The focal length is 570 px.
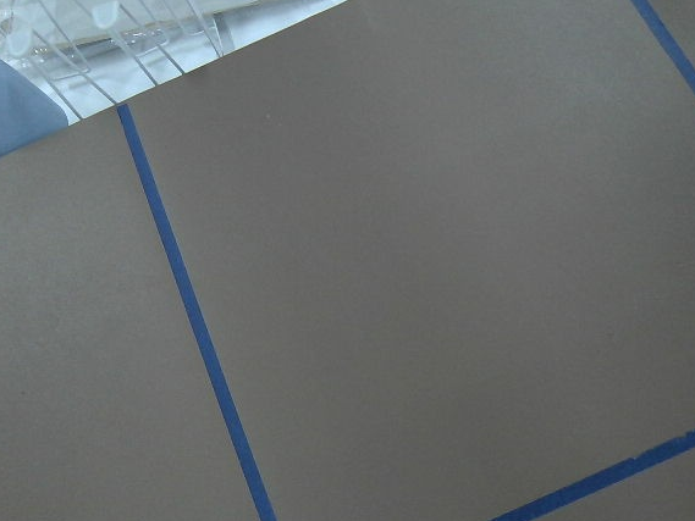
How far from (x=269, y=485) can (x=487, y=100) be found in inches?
12.59

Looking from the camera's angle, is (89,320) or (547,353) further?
(89,320)

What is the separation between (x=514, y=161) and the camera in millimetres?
416

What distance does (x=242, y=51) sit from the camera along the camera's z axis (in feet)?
1.54

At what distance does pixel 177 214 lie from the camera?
1.448 ft

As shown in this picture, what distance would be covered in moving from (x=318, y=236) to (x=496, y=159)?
14.3 centimetres

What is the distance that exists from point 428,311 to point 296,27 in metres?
0.26

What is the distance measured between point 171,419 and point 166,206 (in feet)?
0.53

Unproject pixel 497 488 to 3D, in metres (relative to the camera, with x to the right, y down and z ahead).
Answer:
(0.098, 0.148, 0.363)

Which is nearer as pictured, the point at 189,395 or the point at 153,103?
the point at 189,395

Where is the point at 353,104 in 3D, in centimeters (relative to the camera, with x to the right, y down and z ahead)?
(0.5, -12.1, 44.4)

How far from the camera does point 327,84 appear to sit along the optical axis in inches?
17.78

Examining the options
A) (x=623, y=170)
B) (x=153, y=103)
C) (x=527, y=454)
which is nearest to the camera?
(x=527, y=454)

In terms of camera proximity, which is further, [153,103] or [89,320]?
[153,103]

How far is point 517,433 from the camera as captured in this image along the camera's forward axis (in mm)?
369

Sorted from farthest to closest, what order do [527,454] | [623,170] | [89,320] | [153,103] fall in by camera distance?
[153,103] → [89,320] → [623,170] → [527,454]

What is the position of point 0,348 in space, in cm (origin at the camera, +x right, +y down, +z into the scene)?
(-26.2, 6.7, 43.3)

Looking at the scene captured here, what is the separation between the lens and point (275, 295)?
0.41m

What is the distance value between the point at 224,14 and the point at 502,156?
33.6cm

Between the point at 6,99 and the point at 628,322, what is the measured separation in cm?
50.3

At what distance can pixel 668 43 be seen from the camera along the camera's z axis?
1.385 ft

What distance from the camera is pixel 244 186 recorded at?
439mm

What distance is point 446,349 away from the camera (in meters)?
0.39
